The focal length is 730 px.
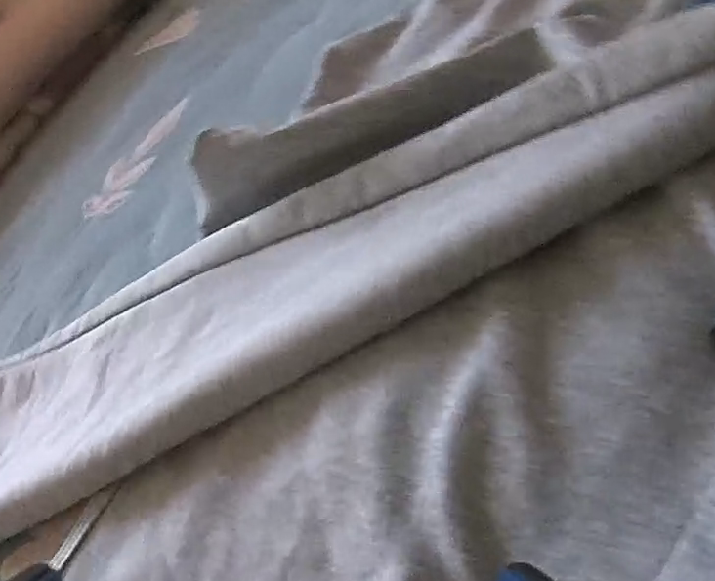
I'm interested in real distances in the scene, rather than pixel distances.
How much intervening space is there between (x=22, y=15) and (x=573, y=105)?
0.898 metres

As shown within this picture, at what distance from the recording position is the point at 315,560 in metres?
0.177

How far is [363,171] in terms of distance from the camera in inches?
10.04

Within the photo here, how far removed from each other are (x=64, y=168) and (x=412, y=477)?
56.6cm

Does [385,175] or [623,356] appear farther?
[385,175]

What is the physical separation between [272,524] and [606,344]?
0.333 feet

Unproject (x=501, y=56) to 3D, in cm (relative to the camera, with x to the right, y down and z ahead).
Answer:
(5.1, -8.3, 24.5)

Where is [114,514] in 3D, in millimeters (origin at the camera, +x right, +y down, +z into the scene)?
(-86, 78, 239)

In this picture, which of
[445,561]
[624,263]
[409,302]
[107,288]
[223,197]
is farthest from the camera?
[107,288]

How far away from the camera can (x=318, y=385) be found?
8.52 inches

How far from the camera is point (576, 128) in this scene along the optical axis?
208mm

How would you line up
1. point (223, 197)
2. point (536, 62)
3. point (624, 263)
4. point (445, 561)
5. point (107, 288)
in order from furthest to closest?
point (107, 288) > point (223, 197) > point (536, 62) > point (624, 263) > point (445, 561)

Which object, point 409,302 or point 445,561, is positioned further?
point 409,302

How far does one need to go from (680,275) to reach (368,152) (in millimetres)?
128

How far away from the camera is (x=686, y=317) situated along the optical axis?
16.1 centimetres

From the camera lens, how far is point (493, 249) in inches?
7.87

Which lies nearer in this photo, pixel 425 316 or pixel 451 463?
pixel 451 463

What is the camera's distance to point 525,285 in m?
0.196

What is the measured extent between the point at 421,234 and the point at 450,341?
0.122ft

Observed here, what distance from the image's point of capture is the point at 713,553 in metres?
0.123

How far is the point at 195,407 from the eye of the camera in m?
0.232

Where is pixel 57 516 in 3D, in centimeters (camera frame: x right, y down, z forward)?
(-12.0, 8.9, 26.5)
